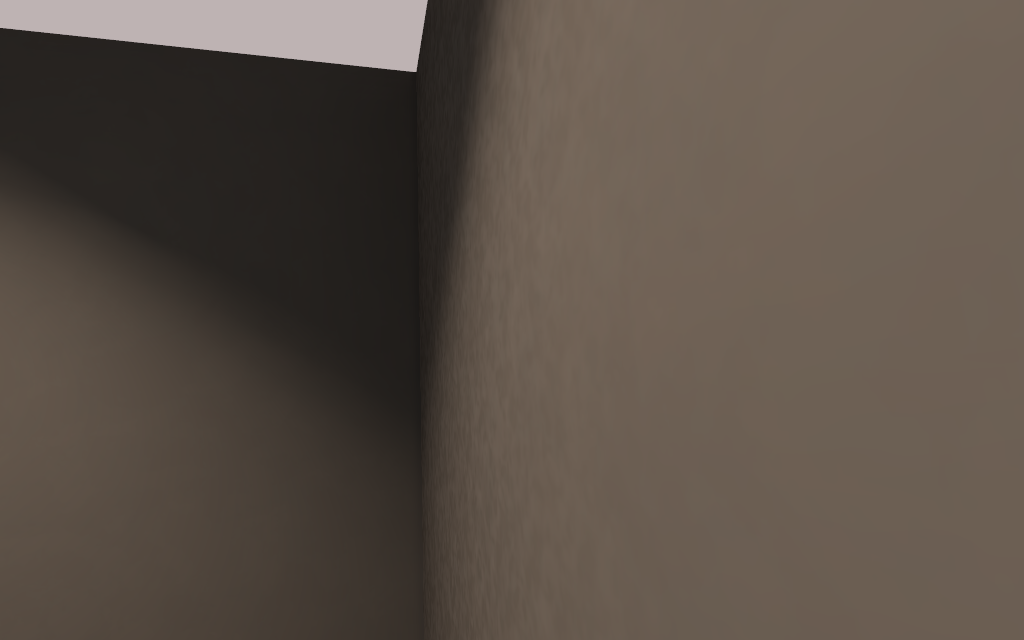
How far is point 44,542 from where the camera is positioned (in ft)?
6.535

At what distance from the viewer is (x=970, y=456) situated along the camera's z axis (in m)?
0.216

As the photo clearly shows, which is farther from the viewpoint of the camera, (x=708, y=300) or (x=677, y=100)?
(x=677, y=100)

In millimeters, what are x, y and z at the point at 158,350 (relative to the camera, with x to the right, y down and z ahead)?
(-1346, 116, 2154)

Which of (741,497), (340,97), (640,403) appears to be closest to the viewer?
(741,497)

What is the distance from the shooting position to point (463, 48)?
132.4 centimetres

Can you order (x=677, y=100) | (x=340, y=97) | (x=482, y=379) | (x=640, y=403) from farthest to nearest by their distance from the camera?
(x=340, y=97) → (x=482, y=379) → (x=640, y=403) → (x=677, y=100)

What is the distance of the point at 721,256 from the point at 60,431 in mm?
2476

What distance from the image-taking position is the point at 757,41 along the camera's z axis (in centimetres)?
33.2

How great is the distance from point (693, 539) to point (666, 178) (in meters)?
0.265

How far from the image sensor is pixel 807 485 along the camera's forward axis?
29.5 centimetres

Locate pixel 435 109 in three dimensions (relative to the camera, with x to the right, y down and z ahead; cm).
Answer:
(-25.1, -68.9, 185.2)

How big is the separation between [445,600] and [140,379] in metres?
1.426

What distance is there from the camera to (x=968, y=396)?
21.6cm

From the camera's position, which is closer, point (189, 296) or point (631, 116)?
point (631, 116)

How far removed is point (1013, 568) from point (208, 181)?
2.579 m

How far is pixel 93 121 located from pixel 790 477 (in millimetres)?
2727

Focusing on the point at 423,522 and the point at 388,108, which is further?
the point at 388,108

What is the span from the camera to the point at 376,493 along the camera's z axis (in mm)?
2286

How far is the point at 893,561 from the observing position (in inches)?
9.74

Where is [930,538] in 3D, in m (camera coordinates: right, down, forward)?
(0.171, 0.089, 0.231)

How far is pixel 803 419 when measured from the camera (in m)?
0.298

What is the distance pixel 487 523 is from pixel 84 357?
1857mm
